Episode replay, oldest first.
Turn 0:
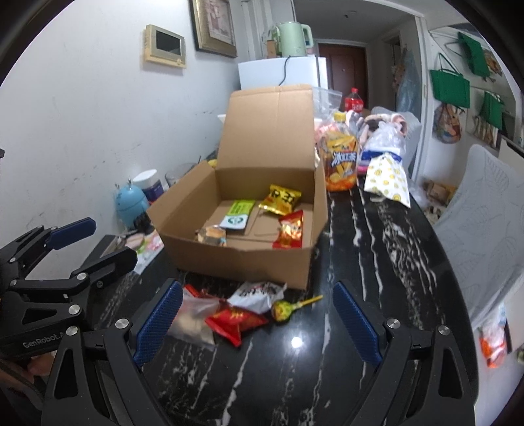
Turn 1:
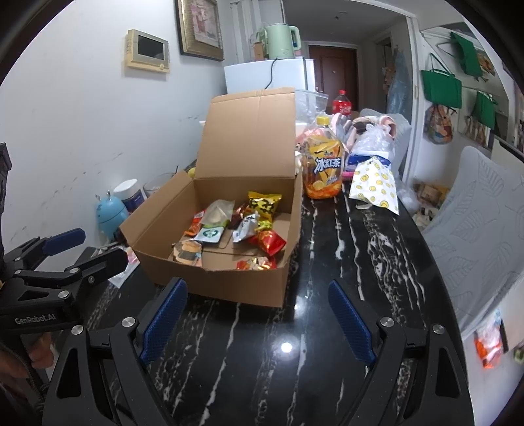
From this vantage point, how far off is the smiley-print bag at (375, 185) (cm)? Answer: 43.0 cm.
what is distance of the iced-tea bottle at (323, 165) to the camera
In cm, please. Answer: 42.9 cm.
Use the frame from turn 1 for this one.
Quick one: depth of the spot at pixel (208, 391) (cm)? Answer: 17.6 cm.
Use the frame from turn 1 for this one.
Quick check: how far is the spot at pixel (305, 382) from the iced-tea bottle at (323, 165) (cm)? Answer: 41.5 cm.
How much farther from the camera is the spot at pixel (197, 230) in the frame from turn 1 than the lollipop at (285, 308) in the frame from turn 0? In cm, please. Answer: 16.3 cm.
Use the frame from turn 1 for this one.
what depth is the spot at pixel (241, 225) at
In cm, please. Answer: 37.1 cm.
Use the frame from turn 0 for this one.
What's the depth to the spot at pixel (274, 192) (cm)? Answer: 42.6 cm.
